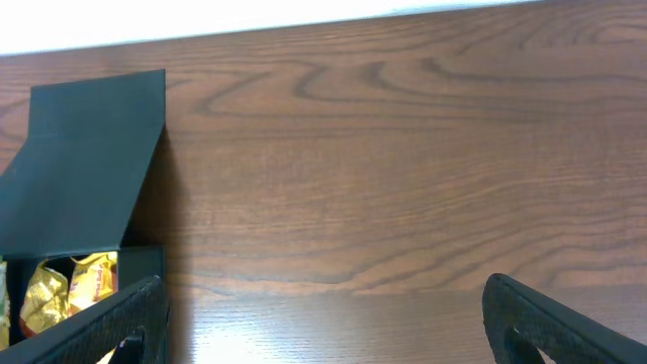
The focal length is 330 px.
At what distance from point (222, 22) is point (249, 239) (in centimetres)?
29.7

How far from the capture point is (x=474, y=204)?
0.386 m

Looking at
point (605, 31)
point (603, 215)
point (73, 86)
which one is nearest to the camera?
point (603, 215)

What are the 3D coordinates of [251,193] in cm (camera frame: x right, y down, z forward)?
(-8.7, 1.7, 41.3)

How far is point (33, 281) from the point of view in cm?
37.9

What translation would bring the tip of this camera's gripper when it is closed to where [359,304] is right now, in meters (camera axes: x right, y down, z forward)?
(0.045, 0.109, 0.285)

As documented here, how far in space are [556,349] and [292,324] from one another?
356mm

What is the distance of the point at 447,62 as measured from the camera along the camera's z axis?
0.418m

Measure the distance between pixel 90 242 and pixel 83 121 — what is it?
0.208m

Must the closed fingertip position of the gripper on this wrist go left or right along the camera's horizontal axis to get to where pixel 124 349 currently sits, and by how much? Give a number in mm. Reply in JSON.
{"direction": "left", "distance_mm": 50}

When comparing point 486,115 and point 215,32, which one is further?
point 215,32

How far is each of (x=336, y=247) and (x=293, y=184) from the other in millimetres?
93

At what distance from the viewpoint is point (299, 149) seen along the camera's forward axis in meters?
0.417

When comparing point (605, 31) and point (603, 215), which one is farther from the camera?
point (605, 31)

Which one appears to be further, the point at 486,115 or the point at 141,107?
the point at 141,107

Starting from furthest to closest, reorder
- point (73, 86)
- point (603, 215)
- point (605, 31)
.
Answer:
1. point (73, 86)
2. point (605, 31)
3. point (603, 215)

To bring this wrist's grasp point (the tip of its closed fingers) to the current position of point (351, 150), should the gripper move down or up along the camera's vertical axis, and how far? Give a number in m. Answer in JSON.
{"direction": "up", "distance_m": 0.073}

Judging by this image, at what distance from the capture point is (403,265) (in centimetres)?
38.2

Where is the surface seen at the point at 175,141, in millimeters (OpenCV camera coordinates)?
(-193, -52, 435)

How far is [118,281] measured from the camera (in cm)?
32.1

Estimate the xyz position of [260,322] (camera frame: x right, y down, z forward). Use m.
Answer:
(-0.071, 0.168, 0.387)

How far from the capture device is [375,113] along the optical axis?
415 millimetres

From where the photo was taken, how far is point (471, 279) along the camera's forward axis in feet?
1.223

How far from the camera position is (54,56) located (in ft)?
1.563

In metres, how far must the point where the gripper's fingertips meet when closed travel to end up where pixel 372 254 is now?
0.304

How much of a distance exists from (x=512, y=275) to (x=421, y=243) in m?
0.106

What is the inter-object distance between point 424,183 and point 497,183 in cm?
8.6
